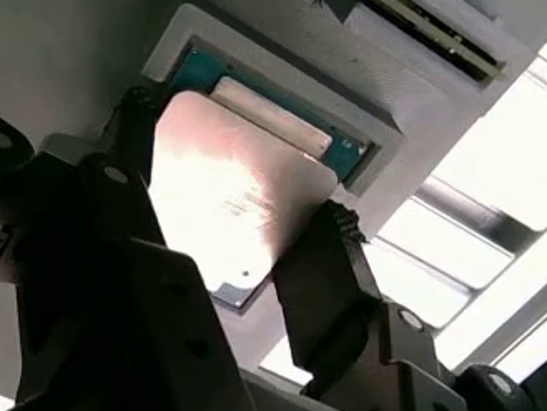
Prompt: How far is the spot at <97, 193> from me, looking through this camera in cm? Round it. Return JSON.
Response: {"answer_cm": 10}

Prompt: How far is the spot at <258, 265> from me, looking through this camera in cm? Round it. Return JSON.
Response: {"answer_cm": 16}

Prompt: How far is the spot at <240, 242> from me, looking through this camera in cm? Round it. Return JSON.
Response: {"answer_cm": 15}

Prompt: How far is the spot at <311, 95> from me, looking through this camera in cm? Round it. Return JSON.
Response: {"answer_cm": 14}

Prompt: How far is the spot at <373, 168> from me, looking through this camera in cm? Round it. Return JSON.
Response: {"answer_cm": 15}

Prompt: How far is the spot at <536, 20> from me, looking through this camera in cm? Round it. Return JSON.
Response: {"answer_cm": 15}

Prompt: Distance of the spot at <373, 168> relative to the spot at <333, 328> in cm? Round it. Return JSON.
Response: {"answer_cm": 4}

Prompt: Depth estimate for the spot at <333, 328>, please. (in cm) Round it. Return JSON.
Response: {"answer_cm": 13}

